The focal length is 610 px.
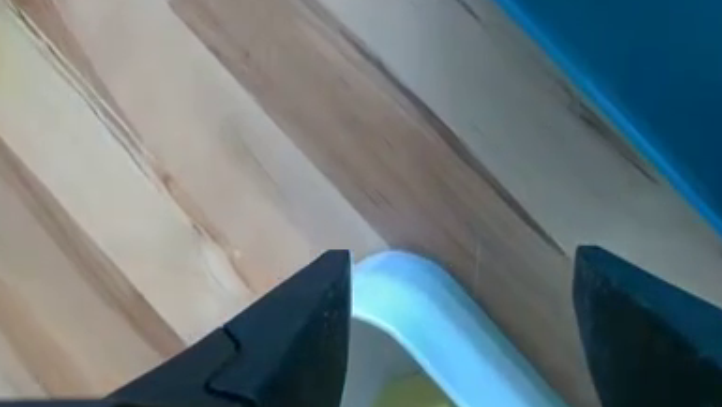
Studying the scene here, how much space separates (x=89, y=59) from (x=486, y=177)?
155 millimetres

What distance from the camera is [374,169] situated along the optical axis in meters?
0.215

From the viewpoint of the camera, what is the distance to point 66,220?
25.1 cm

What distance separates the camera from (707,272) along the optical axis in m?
0.192

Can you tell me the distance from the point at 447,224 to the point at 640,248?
6.5 cm

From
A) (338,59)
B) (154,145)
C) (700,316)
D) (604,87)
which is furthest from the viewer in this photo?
(154,145)

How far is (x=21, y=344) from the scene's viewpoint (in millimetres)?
268

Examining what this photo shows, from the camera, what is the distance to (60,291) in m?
0.258

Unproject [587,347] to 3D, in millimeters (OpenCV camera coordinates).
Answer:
(37, 23, 98)

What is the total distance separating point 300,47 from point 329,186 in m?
0.050

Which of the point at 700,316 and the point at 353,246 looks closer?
the point at 700,316

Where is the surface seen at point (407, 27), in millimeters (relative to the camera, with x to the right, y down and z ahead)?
(16, -60, 203)

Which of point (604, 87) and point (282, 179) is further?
point (282, 179)

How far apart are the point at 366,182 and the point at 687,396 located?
15.5 centimetres

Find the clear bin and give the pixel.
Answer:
(428, 321)

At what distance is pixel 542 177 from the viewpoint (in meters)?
0.201

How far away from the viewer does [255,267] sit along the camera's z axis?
9.23 inches

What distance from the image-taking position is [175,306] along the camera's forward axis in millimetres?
247
